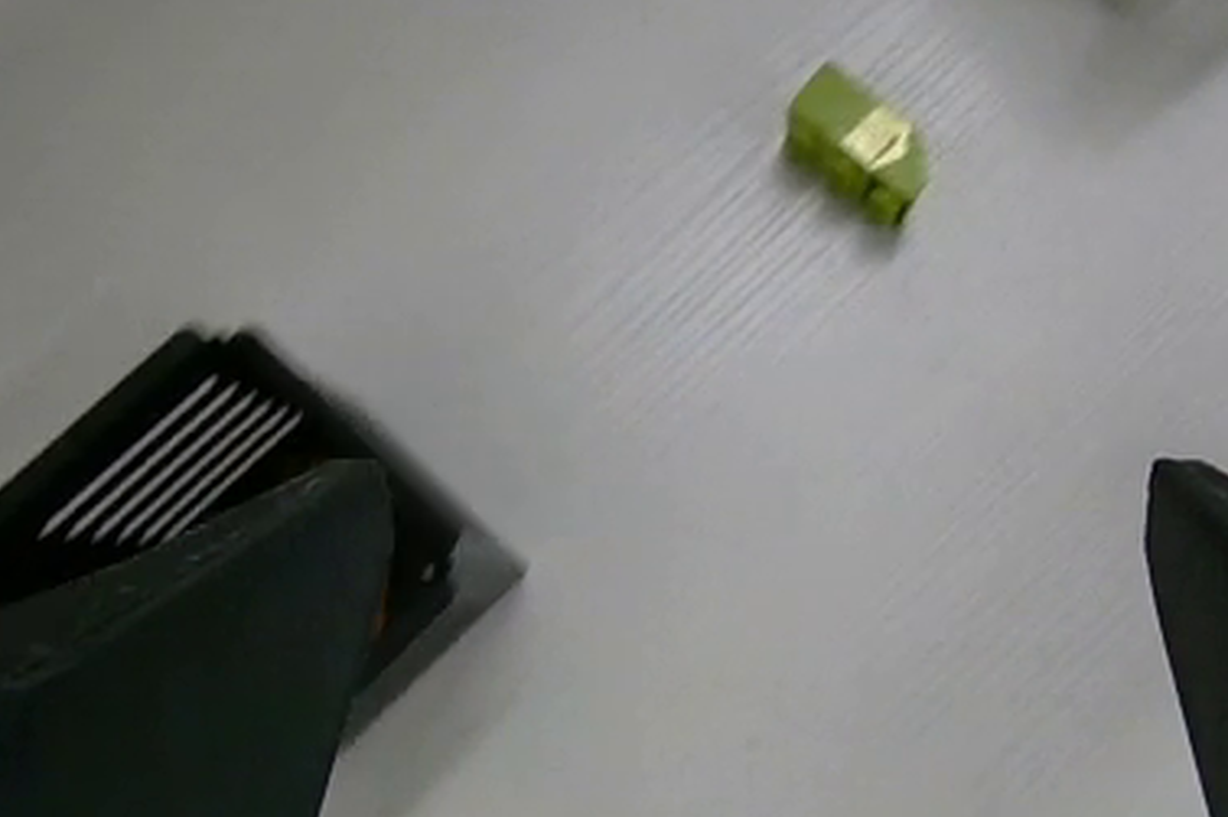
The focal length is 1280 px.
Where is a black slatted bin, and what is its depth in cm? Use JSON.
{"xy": [216, 424], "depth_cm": 31.7}
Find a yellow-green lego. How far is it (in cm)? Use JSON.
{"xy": [845, 131], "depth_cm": 37.9}
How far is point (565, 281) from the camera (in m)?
0.395
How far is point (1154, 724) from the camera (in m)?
0.382
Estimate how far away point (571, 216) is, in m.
0.399
